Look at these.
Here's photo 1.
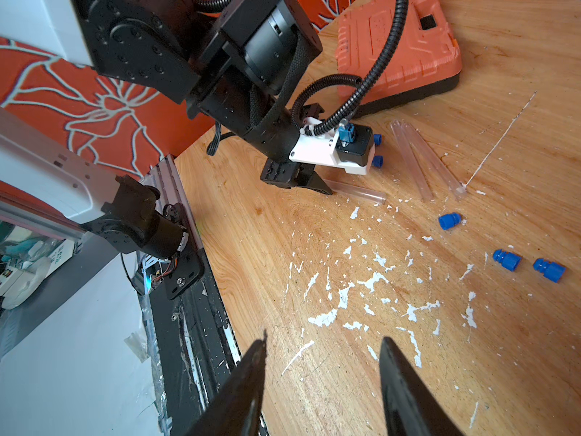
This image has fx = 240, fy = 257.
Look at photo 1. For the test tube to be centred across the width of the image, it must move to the left.
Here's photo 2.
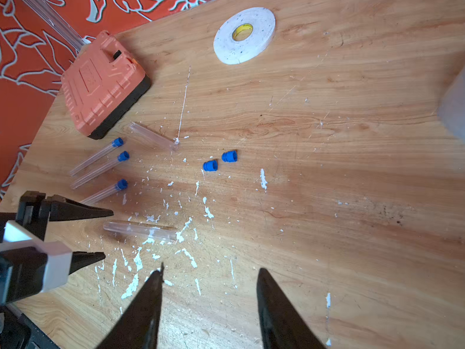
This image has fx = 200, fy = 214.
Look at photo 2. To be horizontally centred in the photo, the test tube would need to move right.
